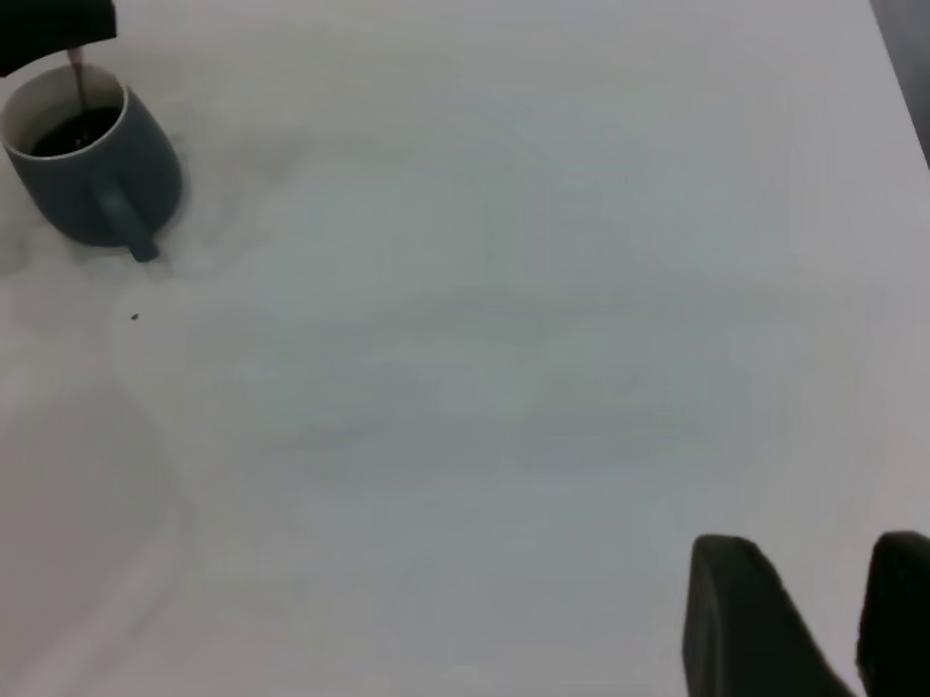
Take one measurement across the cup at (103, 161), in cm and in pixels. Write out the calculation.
Physical span ≈ 8.8 cm
Opposite edges: (37, 202), (160, 128)
Span in pixels = sqrt((160 - 37)^2 + (202 - 128)^2) = 144 px
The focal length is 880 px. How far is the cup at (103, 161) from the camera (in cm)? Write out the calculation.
Distance from the camera = focal length * physical span / span in pixels = 880 * 8.8 / 144 = 53.8 cm
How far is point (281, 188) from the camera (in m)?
0.618
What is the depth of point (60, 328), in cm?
56.7
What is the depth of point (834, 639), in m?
0.454
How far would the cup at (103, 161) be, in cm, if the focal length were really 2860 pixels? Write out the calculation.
Distance from the camera = focal length * physical span / span in pixels = 2860 * 8.8 / 144 = 174.8 cm
